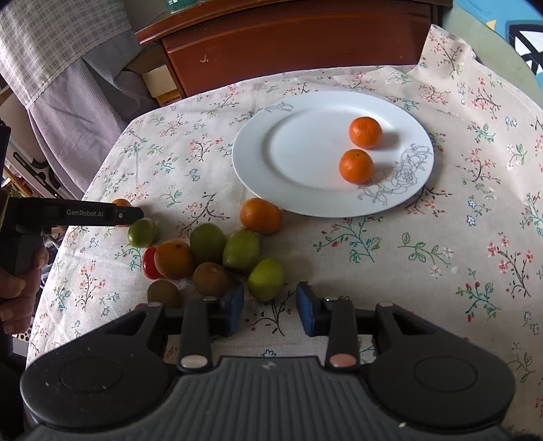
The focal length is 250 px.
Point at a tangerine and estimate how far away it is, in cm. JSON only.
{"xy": [261, 216], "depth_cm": 18.9}
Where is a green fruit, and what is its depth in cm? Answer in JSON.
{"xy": [266, 279], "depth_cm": 16.3}
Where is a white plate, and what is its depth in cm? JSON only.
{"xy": [289, 149], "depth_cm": 25.0}
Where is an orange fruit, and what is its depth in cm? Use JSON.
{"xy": [364, 130], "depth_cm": 21.9}
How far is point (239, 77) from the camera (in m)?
0.366
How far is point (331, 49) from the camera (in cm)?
30.8
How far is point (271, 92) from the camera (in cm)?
33.2
